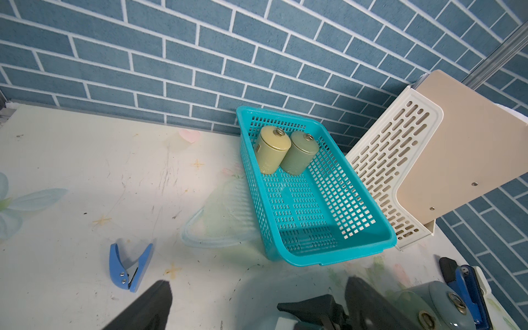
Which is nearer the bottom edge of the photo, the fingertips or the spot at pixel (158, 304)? The spot at pixel (158, 304)
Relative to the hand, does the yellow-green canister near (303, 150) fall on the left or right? Right
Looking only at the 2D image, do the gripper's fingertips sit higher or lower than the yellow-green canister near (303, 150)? Lower
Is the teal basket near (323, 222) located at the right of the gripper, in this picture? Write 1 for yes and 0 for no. 1
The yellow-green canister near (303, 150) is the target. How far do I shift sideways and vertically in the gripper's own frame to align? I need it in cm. Right 11.1 centimetres, down 6.5 centimetres
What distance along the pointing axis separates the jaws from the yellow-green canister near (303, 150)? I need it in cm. 36.8 centimetres
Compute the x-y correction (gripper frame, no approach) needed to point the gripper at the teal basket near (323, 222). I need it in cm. Right 15.8 centimetres, down 20.8 centimetres
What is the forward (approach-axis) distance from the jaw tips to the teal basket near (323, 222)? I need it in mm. 287 millimetres
